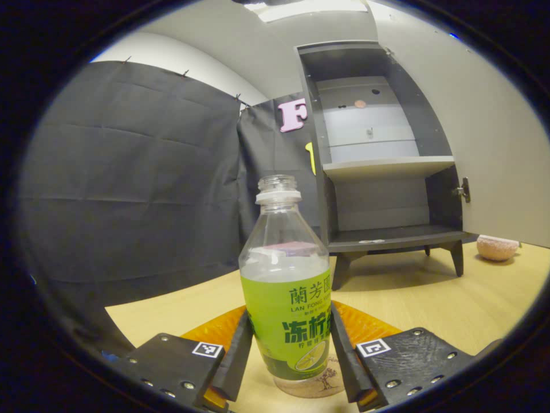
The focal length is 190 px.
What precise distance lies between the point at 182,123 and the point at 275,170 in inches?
27.84

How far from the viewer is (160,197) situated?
81.0cm

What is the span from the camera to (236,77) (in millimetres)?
2074

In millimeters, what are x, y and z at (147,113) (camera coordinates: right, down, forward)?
(-740, -599, 726)

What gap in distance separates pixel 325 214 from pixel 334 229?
17.7cm

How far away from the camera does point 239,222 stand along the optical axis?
1.147 m

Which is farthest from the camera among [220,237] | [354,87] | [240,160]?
[240,160]

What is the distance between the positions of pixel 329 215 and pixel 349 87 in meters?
0.766

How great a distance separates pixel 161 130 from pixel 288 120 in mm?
882

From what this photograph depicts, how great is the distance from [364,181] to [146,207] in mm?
975

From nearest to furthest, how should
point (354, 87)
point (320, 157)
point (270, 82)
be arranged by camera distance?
1. point (320, 157)
2. point (354, 87)
3. point (270, 82)

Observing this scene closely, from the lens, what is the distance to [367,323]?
81 mm

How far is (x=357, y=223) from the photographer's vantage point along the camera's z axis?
649mm

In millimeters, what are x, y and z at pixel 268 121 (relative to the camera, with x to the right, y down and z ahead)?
(-59, -744, 1285)

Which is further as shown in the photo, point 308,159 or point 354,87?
point 308,159

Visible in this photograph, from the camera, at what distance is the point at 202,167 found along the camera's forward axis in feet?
3.409

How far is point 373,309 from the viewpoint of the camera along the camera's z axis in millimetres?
283

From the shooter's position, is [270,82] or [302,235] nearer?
[302,235]

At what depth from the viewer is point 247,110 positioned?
4.632 ft

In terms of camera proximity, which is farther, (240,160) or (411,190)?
(240,160)

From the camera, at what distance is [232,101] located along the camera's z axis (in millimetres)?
1340

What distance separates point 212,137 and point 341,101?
0.857 m

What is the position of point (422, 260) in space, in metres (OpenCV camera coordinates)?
(0.535, 0.222, 0.480)
